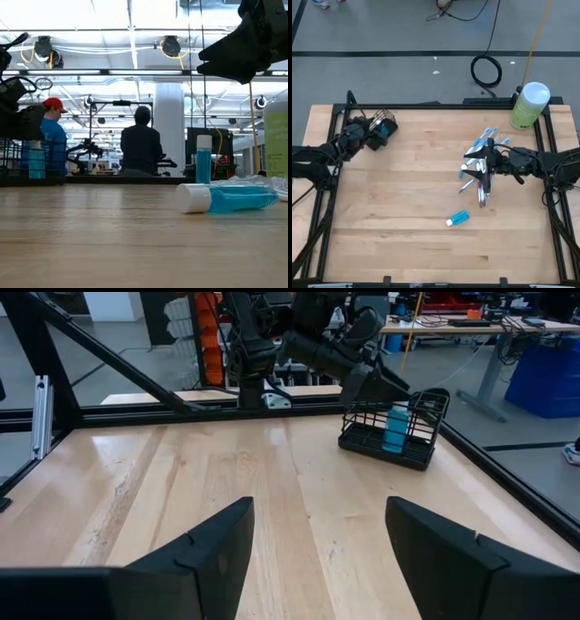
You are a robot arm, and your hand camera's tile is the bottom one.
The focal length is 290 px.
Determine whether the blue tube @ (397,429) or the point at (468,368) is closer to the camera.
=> the blue tube @ (397,429)
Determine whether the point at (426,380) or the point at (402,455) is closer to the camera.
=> the point at (402,455)
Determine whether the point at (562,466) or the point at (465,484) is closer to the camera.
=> the point at (465,484)
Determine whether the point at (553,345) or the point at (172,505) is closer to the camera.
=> the point at (172,505)
